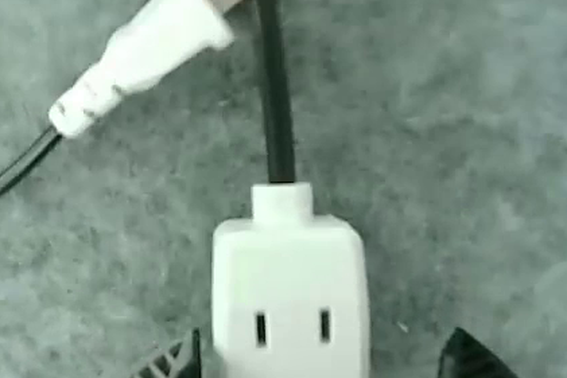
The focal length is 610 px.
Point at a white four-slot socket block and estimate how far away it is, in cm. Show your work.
Pixel: (287, 335)
Opposite edges: (212, 333), (368, 328)
Apparent size = √((368 − 212)² + (333 − 328)²) = 156 px
Actual size ≈ 3.1 cm
Depth = focal length × actual size / apparent size = 610 × 3.1 / 156 = 12.1 cm
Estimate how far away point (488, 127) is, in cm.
14.0
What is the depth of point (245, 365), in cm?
12.1
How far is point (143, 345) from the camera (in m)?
0.15
